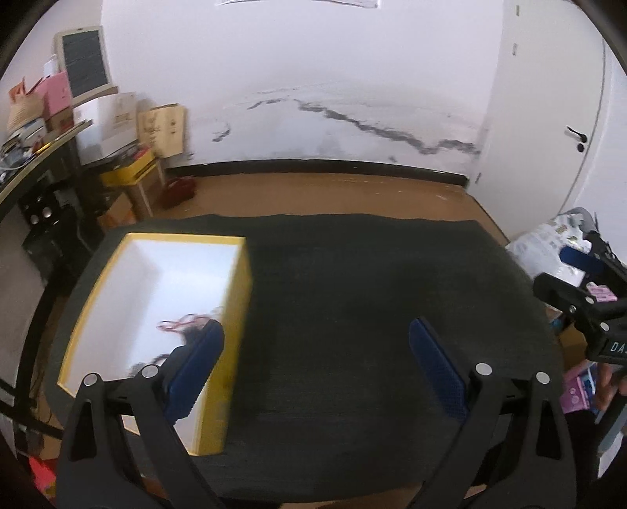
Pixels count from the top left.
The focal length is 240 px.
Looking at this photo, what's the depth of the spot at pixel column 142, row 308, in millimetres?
It's roughly 357 millimetres from the lens.
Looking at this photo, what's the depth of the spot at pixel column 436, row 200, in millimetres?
It's roughly 1575 millimetres from the lens.
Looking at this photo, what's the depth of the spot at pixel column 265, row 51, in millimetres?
It's roughly 1025 millimetres from the lens.
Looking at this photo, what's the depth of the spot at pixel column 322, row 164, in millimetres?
It's roughly 1629 millimetres from the lens.
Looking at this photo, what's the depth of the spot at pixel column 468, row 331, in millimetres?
It's roughly 378 millimetres from the lens.
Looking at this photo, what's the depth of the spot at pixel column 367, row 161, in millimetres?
It's roughly 1645 millimetres from the lens.
